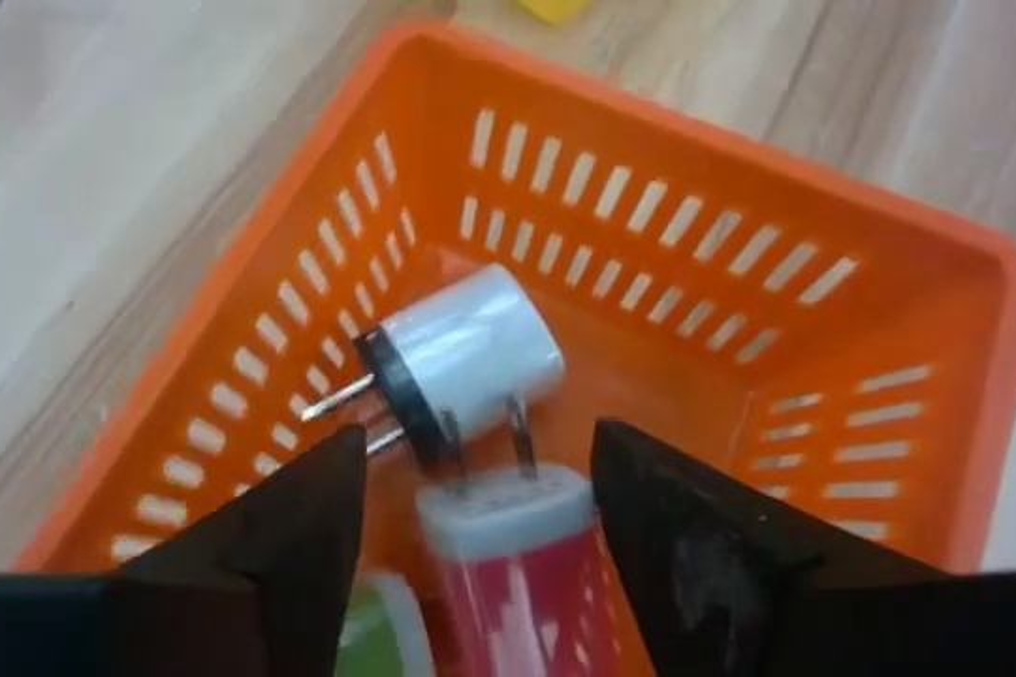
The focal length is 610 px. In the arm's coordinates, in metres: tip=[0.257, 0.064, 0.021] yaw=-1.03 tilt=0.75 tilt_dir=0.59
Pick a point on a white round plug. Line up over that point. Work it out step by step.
White round plug: at (461, 358)
Going straight down, the gripper lands at: (486, 462)
Offset right in the picture: about -0.004 m
Offset up in the picture: about 0.016 m
Picture right, in the arm's axes = (cos(yaw), sin(yaw)) = (cos(-1.03), sin(-1.03)) = (0.515, -0.857)
Picture up, in the arm's axes = (-sin(yaw), cos(yaw)) = (0.857, 0.515)
Move = offset right * picture right + offset up * picture up = -0.004 * (0.515, -0.857) + 0.016 * (0.857, 0.515) = (0.012, 0.012) m
New position = tip + move = (0.257, 0.064) + (0.012, 0.012) = (0.269, 0.076) m
Distance to move = sqrt(0.012^2 + 0.012^2) = 0.017 m
Lined up before the move (within 0.02 m)? 0.017 < 0.02, so yes
